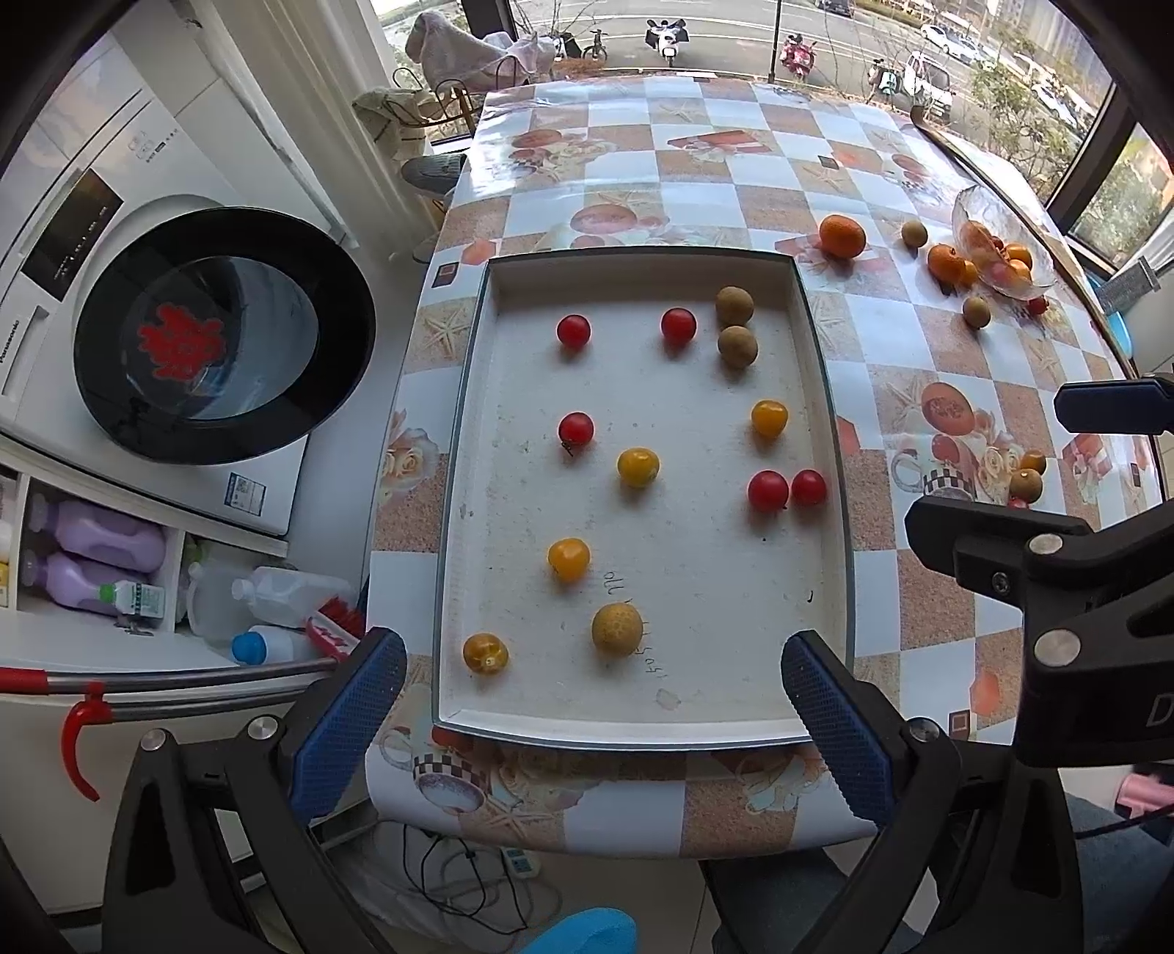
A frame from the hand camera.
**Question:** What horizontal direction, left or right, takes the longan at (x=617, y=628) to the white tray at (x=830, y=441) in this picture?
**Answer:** Right.

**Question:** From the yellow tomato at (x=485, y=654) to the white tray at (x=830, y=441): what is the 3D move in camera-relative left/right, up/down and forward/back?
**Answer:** Right 0.185 m, then up 0.111 m, then forward 0.001 m.

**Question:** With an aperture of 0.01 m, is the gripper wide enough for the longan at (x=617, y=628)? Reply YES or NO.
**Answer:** NO.

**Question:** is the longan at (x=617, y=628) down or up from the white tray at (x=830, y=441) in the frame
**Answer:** Down.

